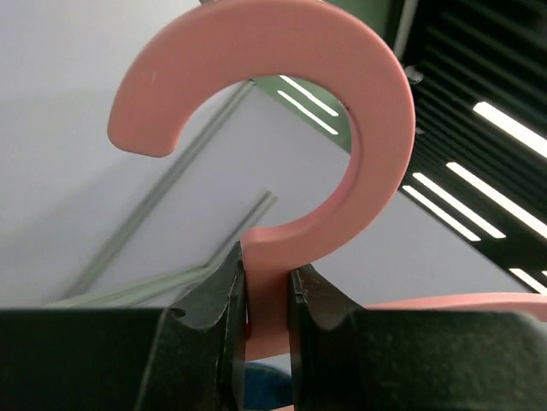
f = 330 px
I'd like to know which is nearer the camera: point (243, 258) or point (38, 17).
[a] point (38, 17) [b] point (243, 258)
[b] point (243, 258)
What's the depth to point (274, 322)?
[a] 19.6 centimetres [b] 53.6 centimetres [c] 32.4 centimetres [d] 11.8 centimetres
[d] 11.8 centimetres
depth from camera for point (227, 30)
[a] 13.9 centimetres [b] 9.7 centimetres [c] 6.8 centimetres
[c] 6.8 centimetres
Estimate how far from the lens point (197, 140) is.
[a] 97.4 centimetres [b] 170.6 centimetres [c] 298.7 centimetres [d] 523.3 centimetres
[a] 97.4 centimetres
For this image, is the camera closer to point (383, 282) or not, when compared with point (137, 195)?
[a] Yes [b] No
[a] Yes
